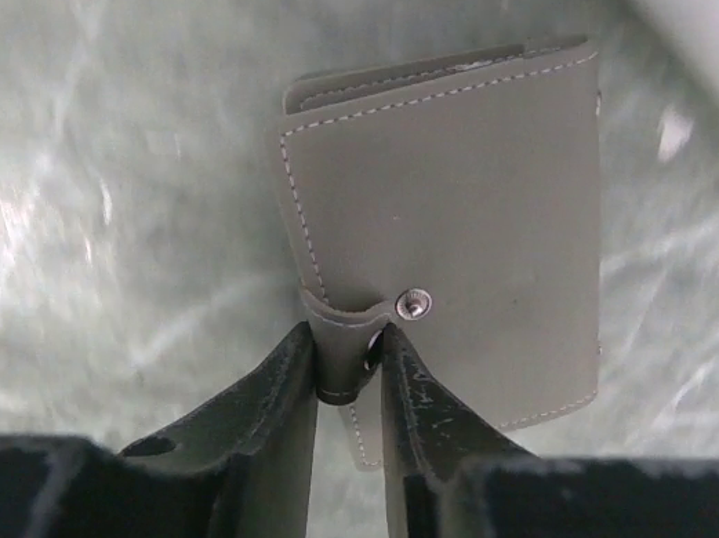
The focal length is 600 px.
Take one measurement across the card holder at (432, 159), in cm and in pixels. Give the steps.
Physical size ~ 7.5 cm
Opposite edges: (300, 278), (600, 230)
Size in the image = sqrt((600 - 300)**2 + (278 - 230)**2) = 304 px
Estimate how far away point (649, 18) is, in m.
0.149
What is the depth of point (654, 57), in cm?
15.4
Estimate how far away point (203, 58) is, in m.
0.130
